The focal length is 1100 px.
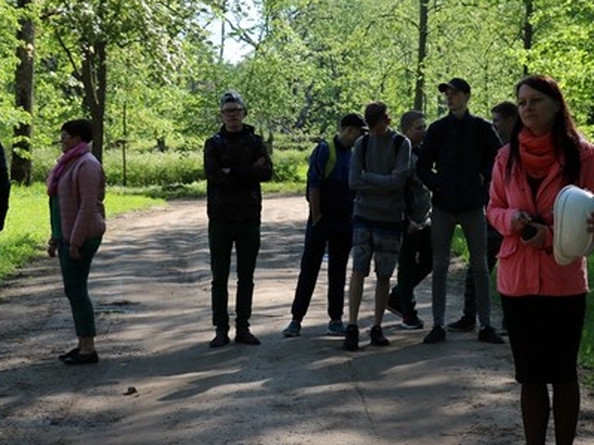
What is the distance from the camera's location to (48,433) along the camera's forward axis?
7217mm

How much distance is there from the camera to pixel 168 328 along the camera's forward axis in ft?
36.7

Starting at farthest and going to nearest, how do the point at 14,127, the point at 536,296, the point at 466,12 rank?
the point at 466,12 → the point at 14,127 → the point at 536,296

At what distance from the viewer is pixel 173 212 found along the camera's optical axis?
2916 cm

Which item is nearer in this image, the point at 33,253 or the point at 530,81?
the point at 530,81

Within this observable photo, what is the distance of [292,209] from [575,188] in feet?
81.6

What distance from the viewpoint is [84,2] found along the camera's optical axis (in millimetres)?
31092

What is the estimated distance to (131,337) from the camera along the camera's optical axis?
10.7 meters

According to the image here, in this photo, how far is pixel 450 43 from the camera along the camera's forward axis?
47472mm

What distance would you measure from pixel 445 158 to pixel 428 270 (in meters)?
1.54

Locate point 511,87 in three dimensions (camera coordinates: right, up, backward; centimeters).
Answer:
(908, 574, -4644)

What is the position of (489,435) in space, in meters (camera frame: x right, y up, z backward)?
(1.21, -1.34, -6.88)

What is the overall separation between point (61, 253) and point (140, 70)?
1144 inches

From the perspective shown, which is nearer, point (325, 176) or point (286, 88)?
point (325, 176)

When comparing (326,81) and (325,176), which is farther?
(326,81)

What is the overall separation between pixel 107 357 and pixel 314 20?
6861cm

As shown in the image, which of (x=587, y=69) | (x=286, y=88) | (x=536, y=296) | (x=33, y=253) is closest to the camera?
(x=536, y=296)

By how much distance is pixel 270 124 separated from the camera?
61745 millimetres

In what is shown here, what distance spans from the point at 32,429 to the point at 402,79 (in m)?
45.2

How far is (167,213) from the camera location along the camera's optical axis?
28600 millimetres

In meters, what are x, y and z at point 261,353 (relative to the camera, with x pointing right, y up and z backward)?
(-0.32, -1.16, -9.67)

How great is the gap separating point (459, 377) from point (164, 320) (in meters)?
4.09

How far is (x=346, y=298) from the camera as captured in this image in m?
13.0
